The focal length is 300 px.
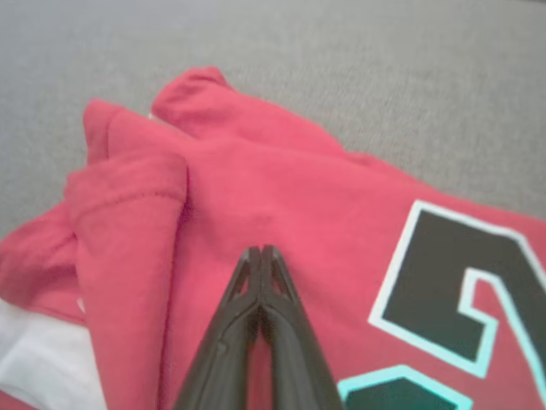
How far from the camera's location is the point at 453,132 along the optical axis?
16.5 cm

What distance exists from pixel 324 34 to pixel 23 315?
25.5 centimetres

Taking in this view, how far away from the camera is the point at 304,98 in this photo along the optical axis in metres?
0.190

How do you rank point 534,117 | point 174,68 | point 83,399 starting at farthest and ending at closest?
point 174,68 → point 534,117 → point 83,399

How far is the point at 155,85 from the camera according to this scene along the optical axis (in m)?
0.214

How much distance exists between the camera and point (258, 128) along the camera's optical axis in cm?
15.0

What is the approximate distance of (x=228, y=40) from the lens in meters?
0.244

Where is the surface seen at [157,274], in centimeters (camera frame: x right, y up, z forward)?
(-4.0, -2.4, 10.2)

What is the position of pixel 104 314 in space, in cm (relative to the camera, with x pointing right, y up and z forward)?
(-5.7, -3.7, 9.6)

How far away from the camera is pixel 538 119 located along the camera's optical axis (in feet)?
0.551

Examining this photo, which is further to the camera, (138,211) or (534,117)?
(534,117)

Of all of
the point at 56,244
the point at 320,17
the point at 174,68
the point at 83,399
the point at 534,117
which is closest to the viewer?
the point at 83,399

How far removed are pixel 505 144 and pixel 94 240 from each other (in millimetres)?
194

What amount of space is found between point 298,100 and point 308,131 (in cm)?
4.7

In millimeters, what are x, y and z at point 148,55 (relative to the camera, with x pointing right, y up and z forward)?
(-99, 118, 243)

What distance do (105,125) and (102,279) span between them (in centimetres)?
7.6

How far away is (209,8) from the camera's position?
0.945ft

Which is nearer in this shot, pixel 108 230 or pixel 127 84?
pixel 108 230

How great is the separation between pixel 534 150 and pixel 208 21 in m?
0.253

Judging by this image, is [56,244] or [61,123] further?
[61,123]

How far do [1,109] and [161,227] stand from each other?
22.0cm

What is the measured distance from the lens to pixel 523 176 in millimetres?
146

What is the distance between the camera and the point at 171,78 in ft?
0.714
